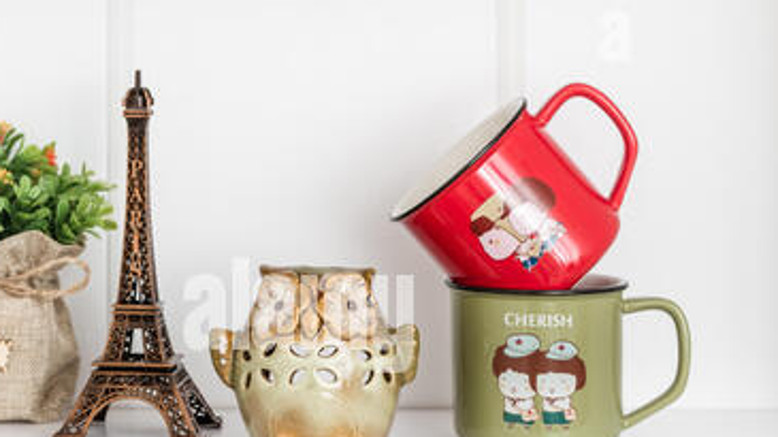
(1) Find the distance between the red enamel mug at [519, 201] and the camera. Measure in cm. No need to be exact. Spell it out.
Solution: Eighty-eight centimetres.
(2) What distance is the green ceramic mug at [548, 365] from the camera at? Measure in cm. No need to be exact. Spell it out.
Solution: Eighty-nine centimetres.
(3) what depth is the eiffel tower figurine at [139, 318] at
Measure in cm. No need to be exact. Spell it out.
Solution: Ninety-three centimetres.
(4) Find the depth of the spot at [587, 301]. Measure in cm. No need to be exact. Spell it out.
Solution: Eighty-nine centimetres.
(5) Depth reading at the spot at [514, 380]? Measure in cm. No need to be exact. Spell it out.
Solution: Eighty-nine centimetres.
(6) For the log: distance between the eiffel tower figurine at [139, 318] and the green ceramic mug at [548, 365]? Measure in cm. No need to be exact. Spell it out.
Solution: Twenty centimetres.
